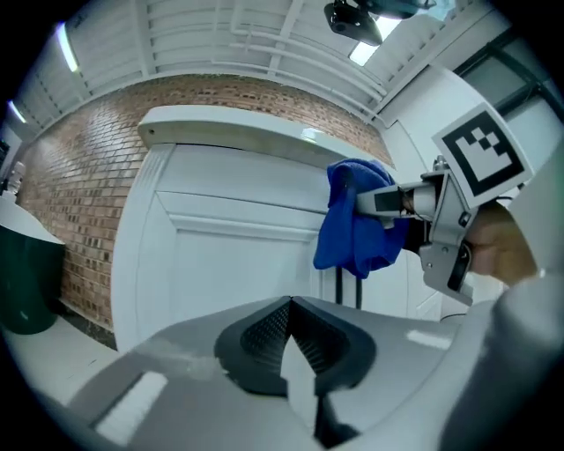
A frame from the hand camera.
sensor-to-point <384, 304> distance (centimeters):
22.1
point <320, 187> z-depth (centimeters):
22.5
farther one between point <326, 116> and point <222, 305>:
point <326, 116>
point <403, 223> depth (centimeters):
12.9
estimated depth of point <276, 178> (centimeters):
20.1
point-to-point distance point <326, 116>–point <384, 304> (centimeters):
160.4
